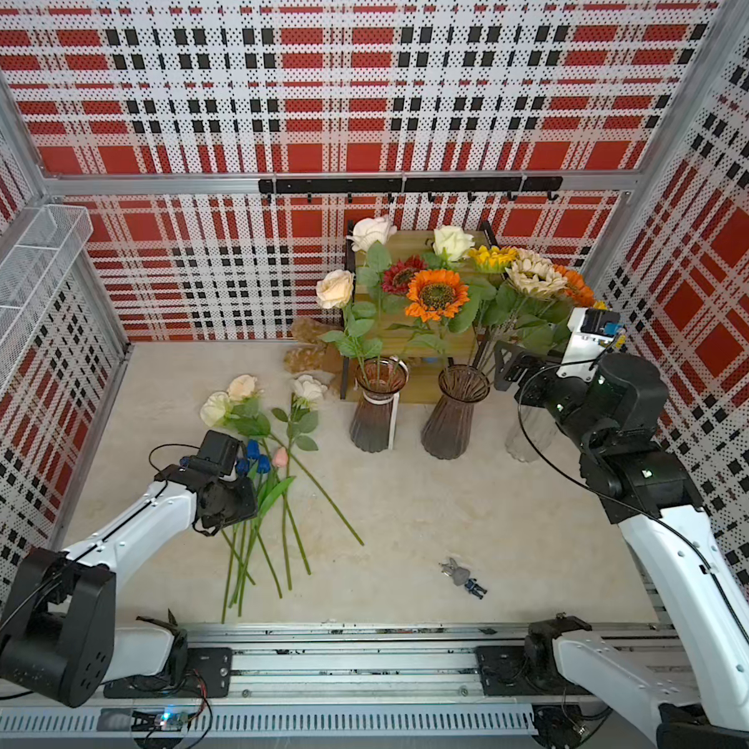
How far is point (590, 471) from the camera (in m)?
0.497
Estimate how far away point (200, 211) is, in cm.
98.6
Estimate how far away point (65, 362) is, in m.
1.030
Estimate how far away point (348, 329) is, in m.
0.834
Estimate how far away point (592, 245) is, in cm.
105.2
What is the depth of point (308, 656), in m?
0.778
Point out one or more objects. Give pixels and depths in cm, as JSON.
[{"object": "white rose flower", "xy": [452, 243], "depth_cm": 80.1}, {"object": "large cream sunflower", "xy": [532, 271], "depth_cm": 75.6}, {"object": "red gerbera flower", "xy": [396, 276], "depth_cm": 79.2}, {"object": "pale pink rose flower", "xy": [372, 234], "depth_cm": 79.6}, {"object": "aluminium base rail", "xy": [477, 661], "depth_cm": 75.9}, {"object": "dark ribbed glass vase", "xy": [446, 434], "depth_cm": 95.7}]
